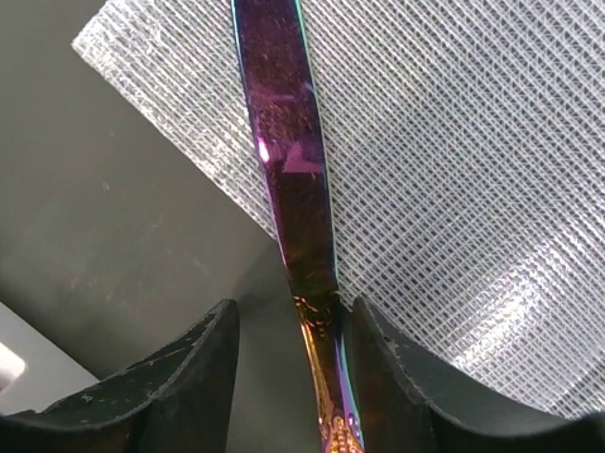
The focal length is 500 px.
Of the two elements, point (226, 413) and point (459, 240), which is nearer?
point (226, 413)

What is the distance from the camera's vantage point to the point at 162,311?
15.1 cm

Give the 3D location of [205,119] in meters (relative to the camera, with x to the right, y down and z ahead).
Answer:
(-0.027, -0.030, 0.139)

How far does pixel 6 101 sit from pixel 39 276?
52mm

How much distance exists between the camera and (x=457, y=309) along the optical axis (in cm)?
14.7

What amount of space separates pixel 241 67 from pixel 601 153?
10.1cm

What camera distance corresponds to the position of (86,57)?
0.136m

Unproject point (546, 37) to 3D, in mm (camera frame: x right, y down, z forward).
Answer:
(64, -50, 130)

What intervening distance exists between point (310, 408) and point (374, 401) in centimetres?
5.9

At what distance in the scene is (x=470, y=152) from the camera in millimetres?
137

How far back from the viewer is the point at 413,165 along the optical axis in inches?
5.47

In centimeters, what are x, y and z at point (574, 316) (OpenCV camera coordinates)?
(8.2, 2.7, 14.6)

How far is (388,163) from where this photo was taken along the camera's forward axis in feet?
0.458

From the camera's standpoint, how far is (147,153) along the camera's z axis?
0.463 ft

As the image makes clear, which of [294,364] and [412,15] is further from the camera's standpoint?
[294,364]

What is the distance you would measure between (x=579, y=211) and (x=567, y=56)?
0.042m

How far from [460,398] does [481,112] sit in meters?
0.085

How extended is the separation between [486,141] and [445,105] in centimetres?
1.5

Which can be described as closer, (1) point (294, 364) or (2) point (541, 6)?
(2) point (541, 6)

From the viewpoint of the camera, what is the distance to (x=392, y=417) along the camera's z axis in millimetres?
84

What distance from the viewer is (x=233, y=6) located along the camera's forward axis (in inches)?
5.08
